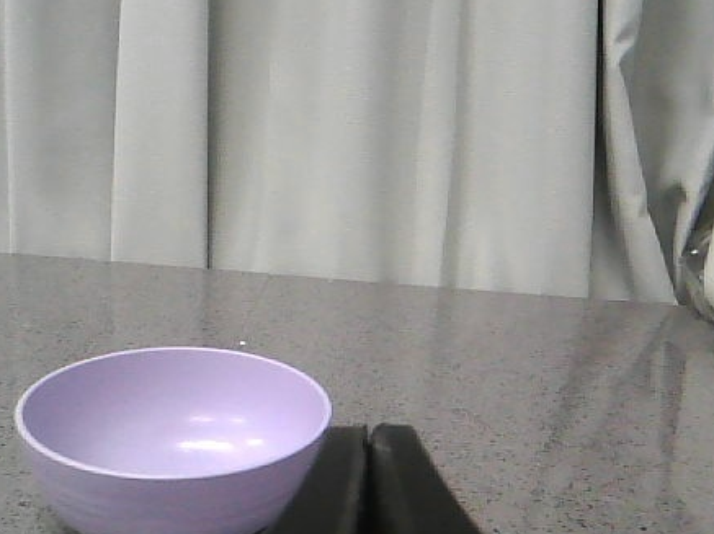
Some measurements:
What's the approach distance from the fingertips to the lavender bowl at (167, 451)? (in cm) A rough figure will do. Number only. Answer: 24
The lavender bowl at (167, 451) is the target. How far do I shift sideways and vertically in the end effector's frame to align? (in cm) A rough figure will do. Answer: left 10 and down 15
